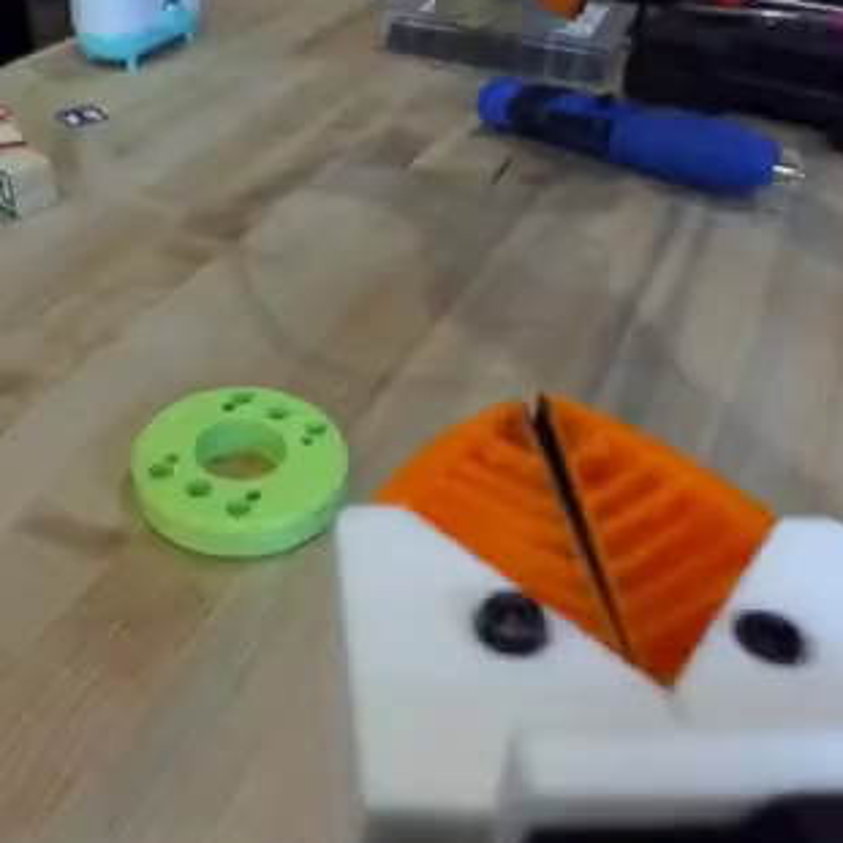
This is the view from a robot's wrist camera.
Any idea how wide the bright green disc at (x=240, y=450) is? I'd estimate 8.6 centimetres.
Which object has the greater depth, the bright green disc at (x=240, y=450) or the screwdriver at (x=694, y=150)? Farther: the screwdriver
